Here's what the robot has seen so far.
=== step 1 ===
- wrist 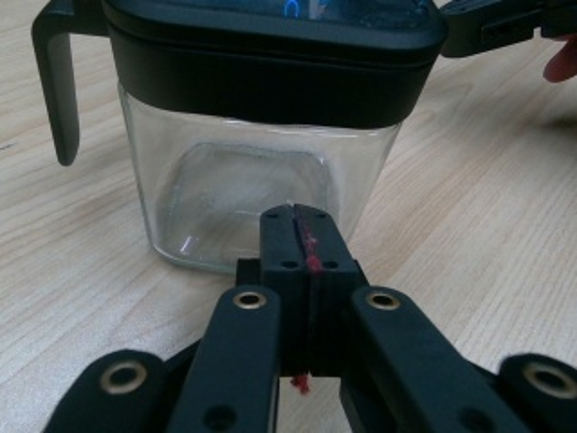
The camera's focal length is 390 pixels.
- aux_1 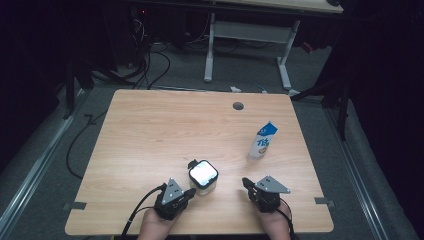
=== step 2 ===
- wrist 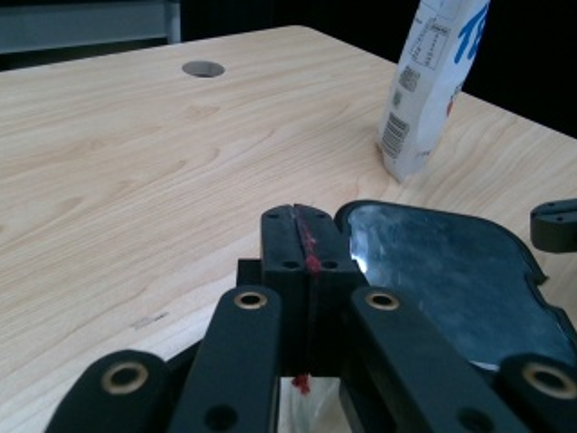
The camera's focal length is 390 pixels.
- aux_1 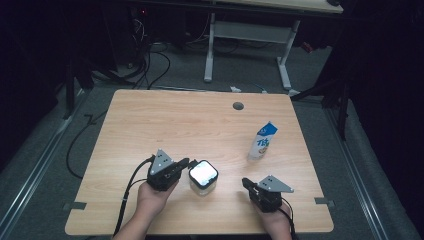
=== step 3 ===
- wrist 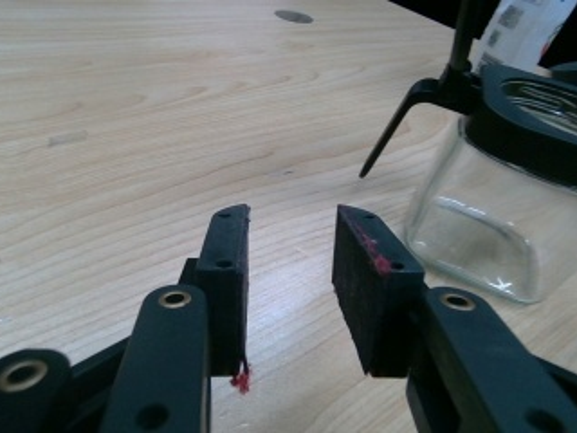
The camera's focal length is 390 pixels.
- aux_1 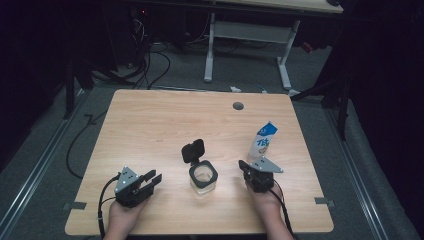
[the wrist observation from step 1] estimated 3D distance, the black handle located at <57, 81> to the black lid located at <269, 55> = 8.0 cm
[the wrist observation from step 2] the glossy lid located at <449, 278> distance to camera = 12.2 cm
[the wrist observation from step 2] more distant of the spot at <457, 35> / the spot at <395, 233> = the spot at <457, 35>
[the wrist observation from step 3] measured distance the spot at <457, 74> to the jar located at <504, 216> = 6.3 cm
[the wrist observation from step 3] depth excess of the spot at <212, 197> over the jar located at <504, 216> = 3.5 cm
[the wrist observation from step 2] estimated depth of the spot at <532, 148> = 41.7 cm
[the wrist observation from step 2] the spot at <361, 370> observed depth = 7.2 cm
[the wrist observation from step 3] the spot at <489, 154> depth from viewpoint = 15.9 cm
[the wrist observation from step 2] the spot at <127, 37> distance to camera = 149.4 cm
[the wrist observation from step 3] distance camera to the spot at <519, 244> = 17.7 cm
